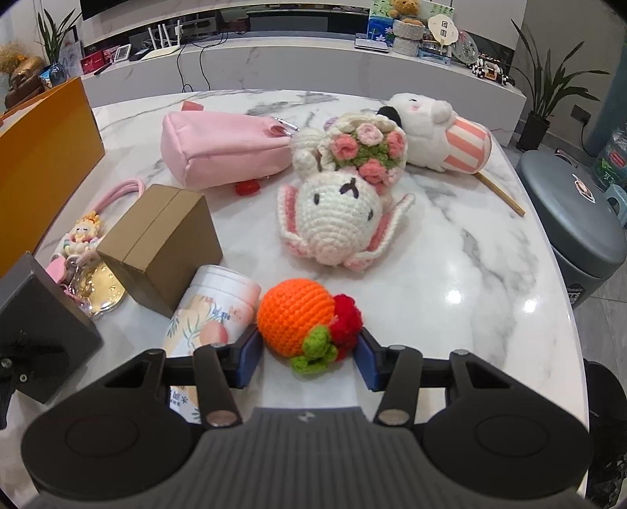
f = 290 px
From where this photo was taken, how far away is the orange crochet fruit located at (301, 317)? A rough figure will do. 12 centimetres
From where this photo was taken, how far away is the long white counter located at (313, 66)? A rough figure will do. 104 centimetres
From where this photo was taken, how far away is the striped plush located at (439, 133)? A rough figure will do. 23 centimetres
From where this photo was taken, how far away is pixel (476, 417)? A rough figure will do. 5 centimetres
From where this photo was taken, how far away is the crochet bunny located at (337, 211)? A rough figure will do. 17 centimetres
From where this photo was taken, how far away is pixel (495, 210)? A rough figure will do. 24 centimetres
